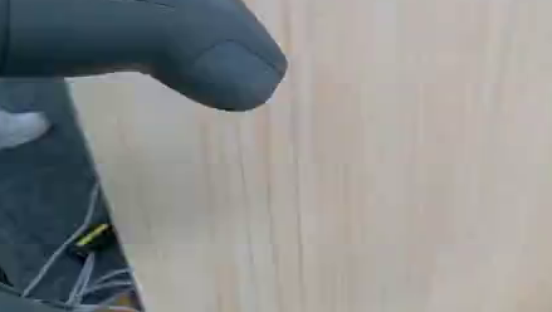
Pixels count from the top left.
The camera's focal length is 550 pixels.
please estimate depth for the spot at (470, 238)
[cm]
About 34.4 centimeters
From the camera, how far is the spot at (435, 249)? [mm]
About 331 millimeters
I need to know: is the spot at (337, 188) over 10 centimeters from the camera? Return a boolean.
True
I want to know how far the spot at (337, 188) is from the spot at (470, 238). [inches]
About 4.9 inches
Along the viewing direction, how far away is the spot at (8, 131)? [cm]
About 134.6 centimeters
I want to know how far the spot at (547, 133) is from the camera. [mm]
About 325 millimeters
